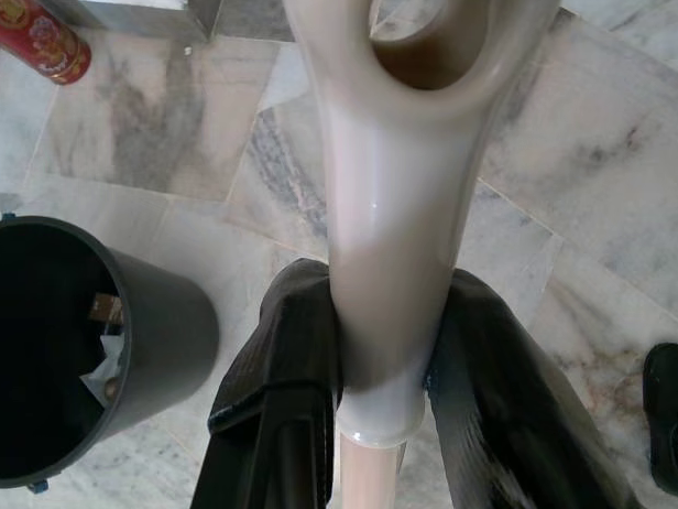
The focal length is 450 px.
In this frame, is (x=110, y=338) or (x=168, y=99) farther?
(x=168, y=99)

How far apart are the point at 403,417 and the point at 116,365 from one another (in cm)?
77.2

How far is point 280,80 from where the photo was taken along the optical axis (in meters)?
0.811

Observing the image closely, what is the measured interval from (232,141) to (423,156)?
80.2cm

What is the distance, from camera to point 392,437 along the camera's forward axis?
0.331ft

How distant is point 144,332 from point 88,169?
0.530 m

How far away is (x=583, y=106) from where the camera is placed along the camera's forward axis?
2.297ft

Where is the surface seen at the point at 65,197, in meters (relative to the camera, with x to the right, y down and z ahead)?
(-0.528, -0.109, 0.868)

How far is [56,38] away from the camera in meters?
0.831

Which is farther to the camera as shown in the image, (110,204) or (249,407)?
(110,204)

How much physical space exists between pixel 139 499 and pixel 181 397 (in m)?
0.212

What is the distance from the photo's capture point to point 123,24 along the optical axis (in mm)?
867

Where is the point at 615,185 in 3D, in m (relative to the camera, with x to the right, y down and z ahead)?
(0.425, -0.105, 0.676)

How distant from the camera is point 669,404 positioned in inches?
23.38

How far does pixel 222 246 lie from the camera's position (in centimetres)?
77.6

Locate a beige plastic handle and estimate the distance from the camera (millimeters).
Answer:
[392, 209], 62 millimeters

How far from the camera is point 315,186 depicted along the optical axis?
760 millimetres

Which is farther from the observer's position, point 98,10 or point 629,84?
point 98,10
